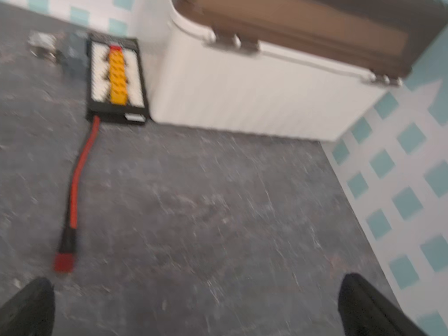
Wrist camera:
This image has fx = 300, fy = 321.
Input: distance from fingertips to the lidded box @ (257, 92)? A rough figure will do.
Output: 276 mm.
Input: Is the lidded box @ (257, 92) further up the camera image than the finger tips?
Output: Yes.
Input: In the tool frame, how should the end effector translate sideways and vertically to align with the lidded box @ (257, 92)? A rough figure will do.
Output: Right: 73 mm, down: 26 mm.
